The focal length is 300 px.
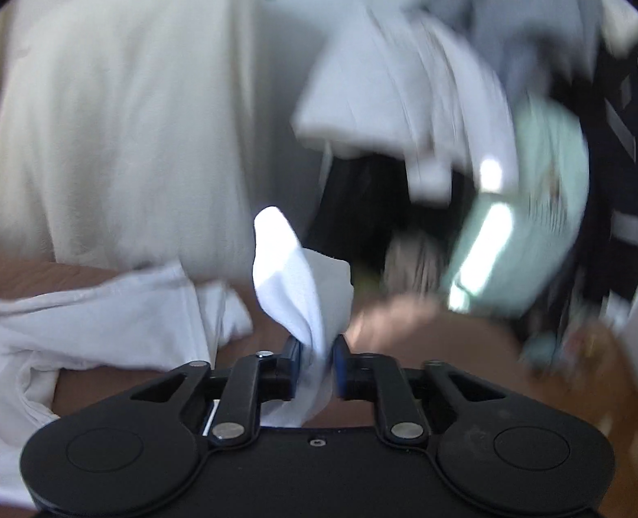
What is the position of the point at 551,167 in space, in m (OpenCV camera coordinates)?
(0.599, -0.245, 0.593)

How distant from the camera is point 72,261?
0.523 meters

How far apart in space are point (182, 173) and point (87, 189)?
0.745ft

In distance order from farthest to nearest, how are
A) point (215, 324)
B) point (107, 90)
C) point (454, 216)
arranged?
point (454, 216)
point (107, 90)
point (215, 324)

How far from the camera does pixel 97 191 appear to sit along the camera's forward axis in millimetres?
518

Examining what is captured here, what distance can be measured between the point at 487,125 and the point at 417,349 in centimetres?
46.5

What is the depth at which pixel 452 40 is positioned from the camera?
1.637ft

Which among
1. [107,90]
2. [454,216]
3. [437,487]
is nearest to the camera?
[437,487]

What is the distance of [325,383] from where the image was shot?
12.0cm

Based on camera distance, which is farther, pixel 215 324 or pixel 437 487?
pixel 215 324

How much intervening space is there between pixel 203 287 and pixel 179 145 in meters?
0.338

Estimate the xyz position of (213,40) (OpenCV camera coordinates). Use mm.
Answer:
(-215, -459, 485)

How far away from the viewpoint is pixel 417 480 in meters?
0.041

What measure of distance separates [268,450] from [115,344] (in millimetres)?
324

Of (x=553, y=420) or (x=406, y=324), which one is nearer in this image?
(x=553, y=420)

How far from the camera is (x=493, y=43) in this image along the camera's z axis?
515 millimetres

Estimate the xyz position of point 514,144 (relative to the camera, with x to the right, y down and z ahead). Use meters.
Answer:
(0.381, -0.231, 0.479)

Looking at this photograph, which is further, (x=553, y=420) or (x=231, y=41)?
(x=231, y=41)

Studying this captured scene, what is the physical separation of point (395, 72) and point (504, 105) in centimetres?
22.9

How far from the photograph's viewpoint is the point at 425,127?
1.626 ft

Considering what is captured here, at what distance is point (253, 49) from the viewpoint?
0.507 metres

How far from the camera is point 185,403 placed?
63 mm

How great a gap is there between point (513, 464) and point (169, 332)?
1.136 feet
